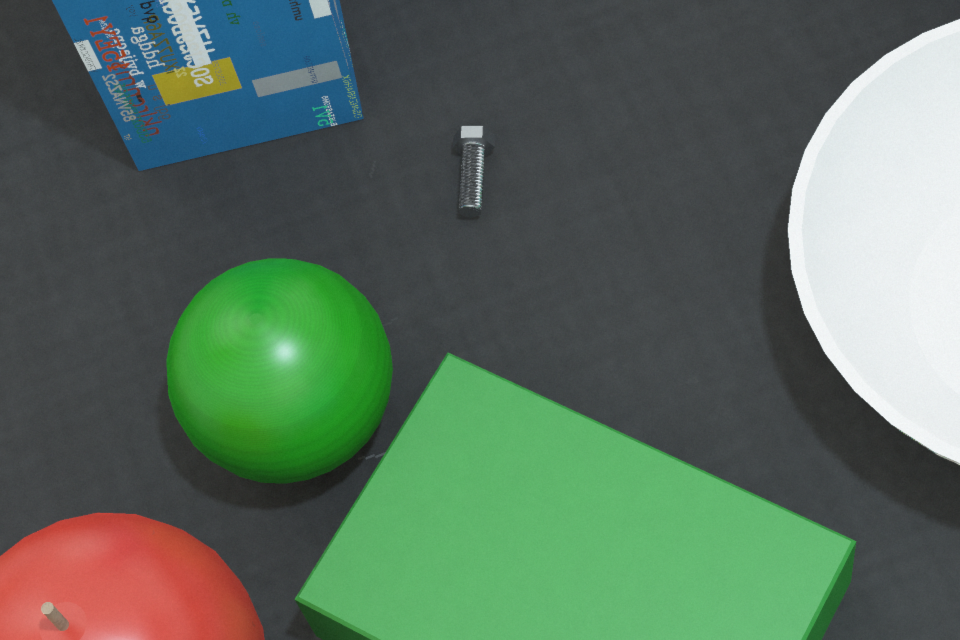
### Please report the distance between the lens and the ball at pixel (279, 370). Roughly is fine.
0.43 meters.

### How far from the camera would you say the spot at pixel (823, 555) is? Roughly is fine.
0.42 meters.

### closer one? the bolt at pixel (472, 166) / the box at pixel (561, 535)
The box.

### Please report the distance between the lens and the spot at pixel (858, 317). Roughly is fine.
0.46 meters.

